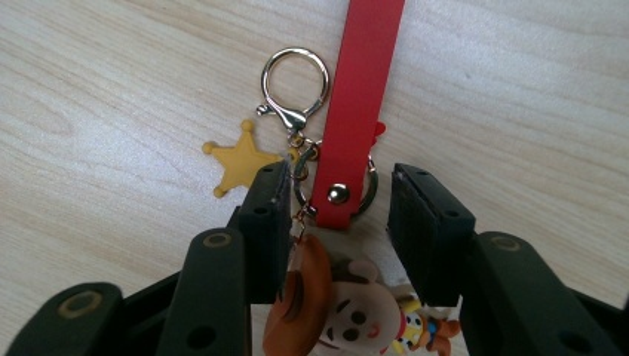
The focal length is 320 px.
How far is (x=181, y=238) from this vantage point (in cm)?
12.3

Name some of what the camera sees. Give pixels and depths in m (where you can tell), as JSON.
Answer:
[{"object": "yellow star charm", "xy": [242, 159], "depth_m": 0.117}, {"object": "metal clasp ring", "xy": [294, 82]}, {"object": "cartoon figure charm", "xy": [341, 307], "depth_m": 0.102}, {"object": "red strap", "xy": [359, 89], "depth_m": 0.090}]

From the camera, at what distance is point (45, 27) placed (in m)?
0.110

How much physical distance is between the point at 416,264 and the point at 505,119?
6.8 centimetres

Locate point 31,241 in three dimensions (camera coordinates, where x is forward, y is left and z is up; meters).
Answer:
(0.124, 0.109, -0.025)

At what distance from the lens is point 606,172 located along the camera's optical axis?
0.381ft

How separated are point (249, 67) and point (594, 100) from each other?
4.73 inches

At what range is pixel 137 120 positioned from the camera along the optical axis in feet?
0.379

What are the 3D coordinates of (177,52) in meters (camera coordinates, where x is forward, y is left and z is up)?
(0.111, 0.047, 0.043)

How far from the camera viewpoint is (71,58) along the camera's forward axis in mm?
112

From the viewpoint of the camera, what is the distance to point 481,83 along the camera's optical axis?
111mm

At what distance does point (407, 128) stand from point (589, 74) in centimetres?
6.4

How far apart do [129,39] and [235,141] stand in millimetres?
50

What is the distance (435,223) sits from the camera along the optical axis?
0.234 feet

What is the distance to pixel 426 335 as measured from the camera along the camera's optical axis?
4.56 inches
